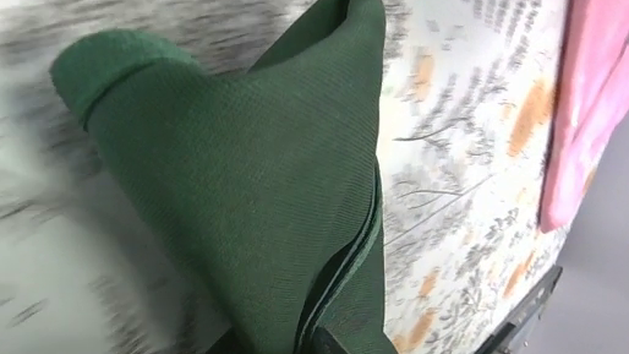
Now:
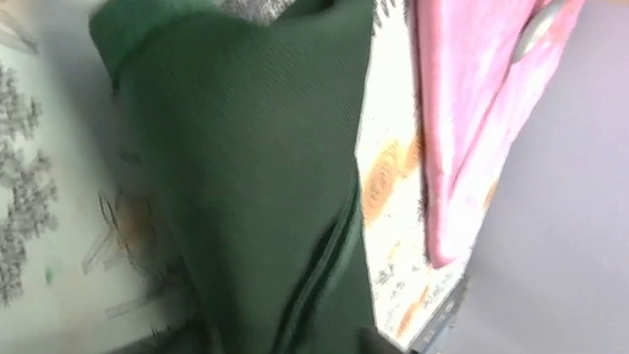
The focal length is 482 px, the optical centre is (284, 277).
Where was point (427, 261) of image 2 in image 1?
[537, 223]
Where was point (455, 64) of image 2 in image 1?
[595, 23]
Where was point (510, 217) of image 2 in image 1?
[607, 206]
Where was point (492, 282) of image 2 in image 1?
[585, 271]
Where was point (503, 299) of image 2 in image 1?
[596, 288]
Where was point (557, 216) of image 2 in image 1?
out of view
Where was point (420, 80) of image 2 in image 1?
[566, 34]
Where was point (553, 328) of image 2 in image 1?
out of view
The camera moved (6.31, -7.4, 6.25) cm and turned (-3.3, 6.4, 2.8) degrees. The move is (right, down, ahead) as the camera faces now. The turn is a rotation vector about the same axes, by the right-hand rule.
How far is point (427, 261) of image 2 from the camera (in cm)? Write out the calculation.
Match in image 1: (537, 223)
Lens distortion: small
Corrected for the turn = (537, 223) rotated by (3.3, -6.4, -2.8) degrees = (470, 188)
Shift in y = 188 - 261 = -73 px
Pixels from centre = 188 - 277 = -89 px
Depth = (focal length * move down - pixels from centre * move ahead) / shift = (482 * (-7.4) - (-89) * 6.25) / (-73) = (-3566.8 - (-556.25)) / (-73) = -3010.55 / (-73) = 41.2 cm
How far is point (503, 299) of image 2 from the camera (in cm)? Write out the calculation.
Match in image 1: (596, 288)
Lens distortion: small
Corrected for the turn = (596, 288) rotated by (3.3, -6.4, -2.8) degrees = (524, 247)
Shift in y = 247 - 299 = -52 px
Pixels from centre = 247 - 277 = -30 px
Depth = (focal length * move down - pixels from centre * move ahead) / shift = (482 * (-7.4) - (-30) * 6.25) / (-52) = (-3566.8 - (-187.5)) / (-52) = -3379.3 / (-52) = 65.0 cm
